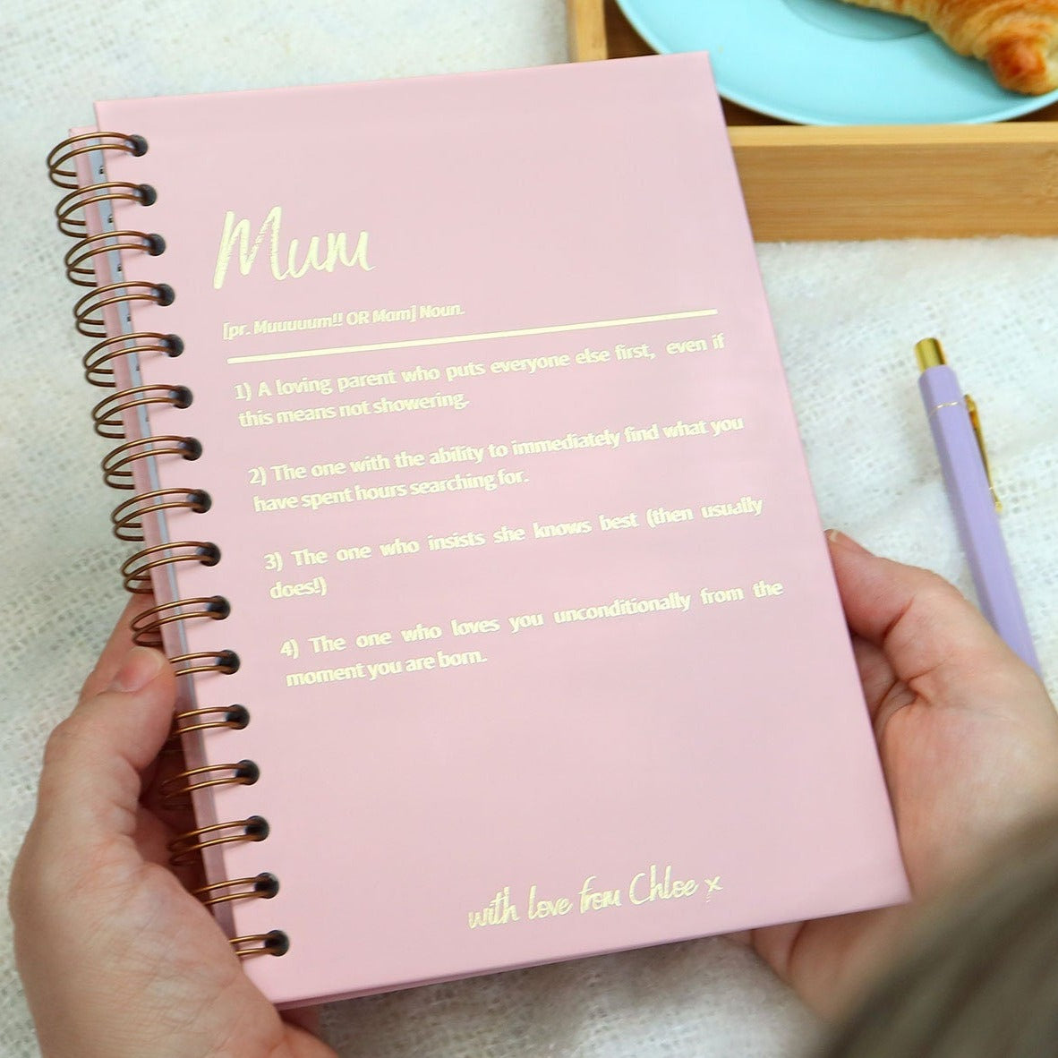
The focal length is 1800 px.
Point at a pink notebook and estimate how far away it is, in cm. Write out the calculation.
Location: (473, 524)
Edges: (314, 93), (626, 943)
Apparent span = sqrt((626 - 314)**2 + (943 - 93)**2) = 905 px
True span ~ 20.8 cm
Depth = focal length * true span / apparent span = 1800 * 20.8 / 905 = 41.4 cm
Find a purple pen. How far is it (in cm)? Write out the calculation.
Location: (972, 496)
Edges: (928, 337), (1036, 668)
Apparent span = sqrt((1036 - 928)**2 + (668 - 337)**2) = 348 px
True span ~ 9.3 cm
Depth = focal length * true span / apparent span = 1800 * 9.3 / 348 = 48.1 cm
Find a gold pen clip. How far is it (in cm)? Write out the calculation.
Location: (982, 447)
Edges: (967, 394), (999, 510)
Apparent span = sqrt((999 - 967)**2 + (510 - 394)**2) = 120 px
True span ~ 3.3 cm
Depth = focal length * true span / apparent span = 1800 * 3.3 / 120 = 49.5 cm
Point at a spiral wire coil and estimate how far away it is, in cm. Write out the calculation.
Location: (156, 500)
Edges: (86, 132), (244, 951)
Apparent span = sqrt((244 - 86)**2 + (951 - 132)**2) = 834 px
True span ~ 19.1 cm
Depth = focal length * true span / apparent span = 1800 * 19.1 / 834 = 41.2 cm
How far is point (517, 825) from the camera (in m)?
0.403
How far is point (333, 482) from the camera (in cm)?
41.2
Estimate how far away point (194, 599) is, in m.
0.406
